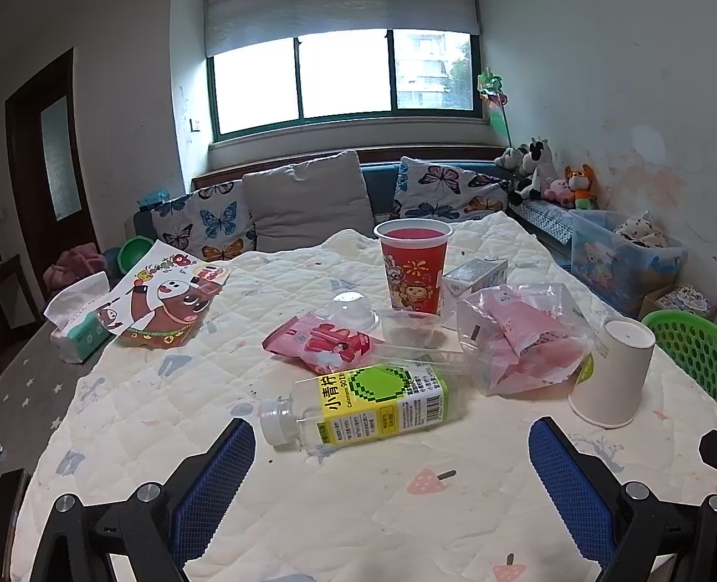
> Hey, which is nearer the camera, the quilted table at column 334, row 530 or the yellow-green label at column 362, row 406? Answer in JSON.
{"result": "quilted table"}
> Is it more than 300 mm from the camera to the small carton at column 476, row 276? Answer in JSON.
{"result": true}
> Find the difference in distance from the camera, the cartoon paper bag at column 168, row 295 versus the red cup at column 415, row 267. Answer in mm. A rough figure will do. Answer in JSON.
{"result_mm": 149}
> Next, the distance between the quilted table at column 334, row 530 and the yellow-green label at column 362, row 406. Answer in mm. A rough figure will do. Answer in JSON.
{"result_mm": 97}
